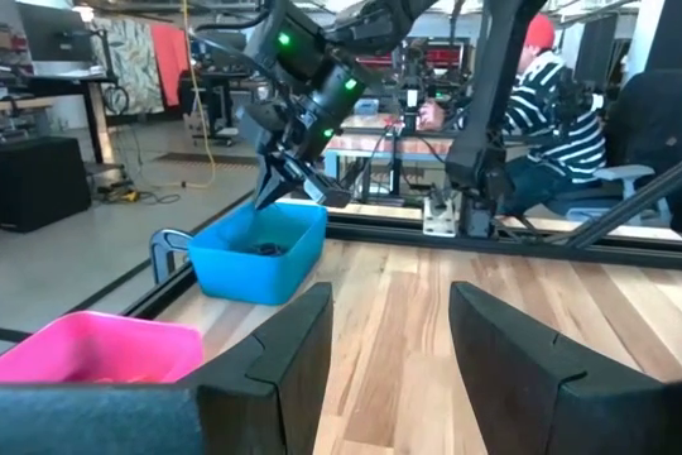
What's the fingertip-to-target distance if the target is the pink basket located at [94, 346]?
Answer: Approximately 33.7 cm.
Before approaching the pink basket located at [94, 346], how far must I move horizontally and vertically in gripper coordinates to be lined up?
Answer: Left: 23.3 cm; down: 15.2 cm.
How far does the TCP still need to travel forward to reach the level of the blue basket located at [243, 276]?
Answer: Approximately 32.1 cm.
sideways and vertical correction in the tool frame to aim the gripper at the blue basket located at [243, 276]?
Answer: Left: 14.2 cm; down: 15.1 cm.
